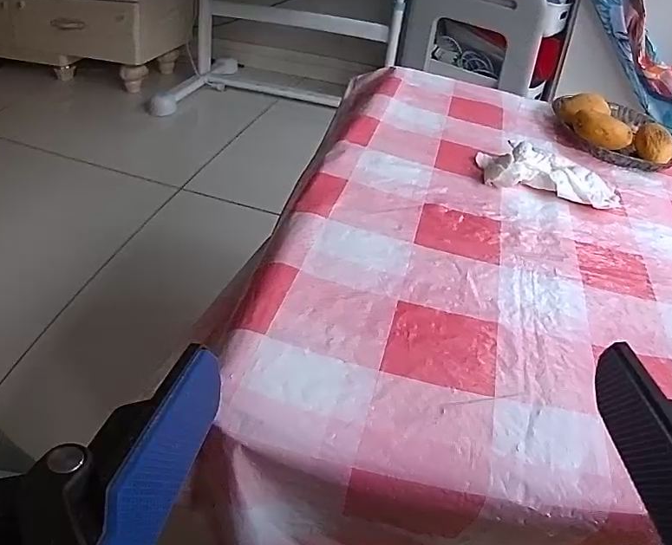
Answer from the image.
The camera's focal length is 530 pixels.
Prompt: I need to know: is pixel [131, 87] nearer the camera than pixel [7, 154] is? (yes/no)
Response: no

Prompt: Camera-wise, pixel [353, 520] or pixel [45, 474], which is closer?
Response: pixel [45, 474]

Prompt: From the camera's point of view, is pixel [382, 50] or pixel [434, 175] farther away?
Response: pixel [382, 50]

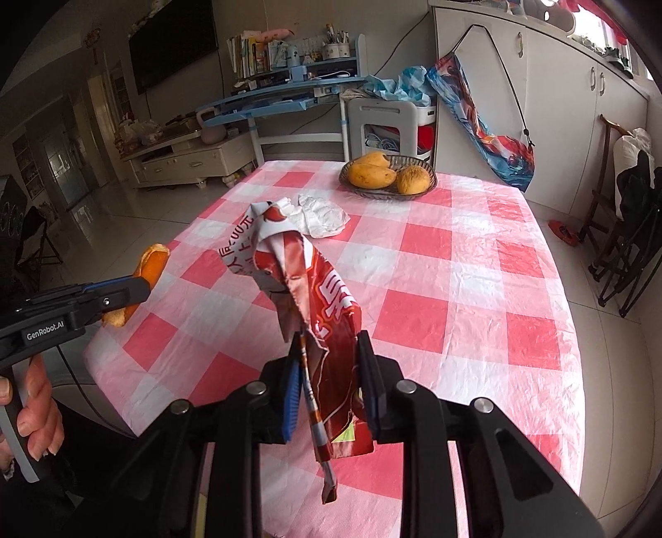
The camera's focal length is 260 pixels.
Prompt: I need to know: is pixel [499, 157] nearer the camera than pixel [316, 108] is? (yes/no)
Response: yes

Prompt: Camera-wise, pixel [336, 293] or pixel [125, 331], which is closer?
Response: pixel [336, 293]

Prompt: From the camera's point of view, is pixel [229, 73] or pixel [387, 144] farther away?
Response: pixel [229, 73]

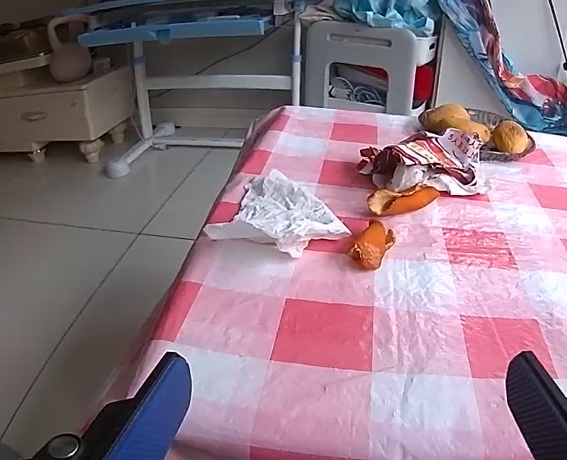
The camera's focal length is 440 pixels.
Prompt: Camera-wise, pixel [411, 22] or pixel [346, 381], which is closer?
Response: pixel [346, 381]

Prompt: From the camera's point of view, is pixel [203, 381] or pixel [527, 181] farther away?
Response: pixel [527, 181]

